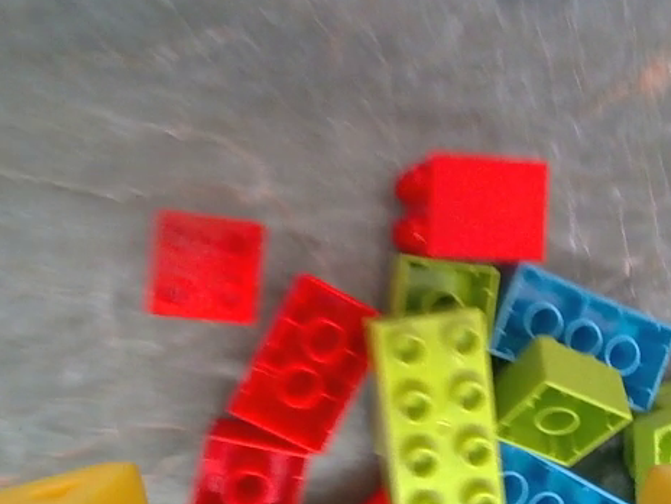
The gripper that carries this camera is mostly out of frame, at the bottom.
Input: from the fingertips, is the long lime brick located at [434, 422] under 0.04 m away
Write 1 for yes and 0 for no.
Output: 0
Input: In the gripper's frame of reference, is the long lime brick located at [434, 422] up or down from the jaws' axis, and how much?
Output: 0.034 m down
